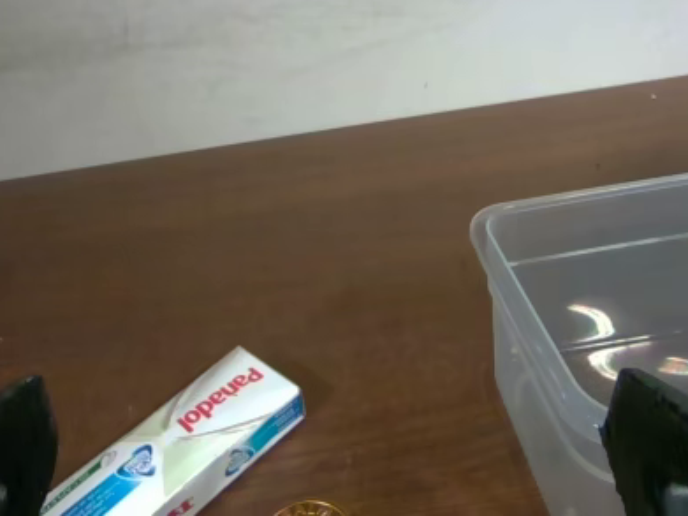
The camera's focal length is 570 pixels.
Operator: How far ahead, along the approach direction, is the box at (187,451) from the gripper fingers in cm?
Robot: 10.9 centimetres.
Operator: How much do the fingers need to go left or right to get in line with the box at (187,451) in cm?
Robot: Left: 6.7 centimetres.
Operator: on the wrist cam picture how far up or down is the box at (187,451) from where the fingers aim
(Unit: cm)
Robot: Down: 14.1 centimetres.
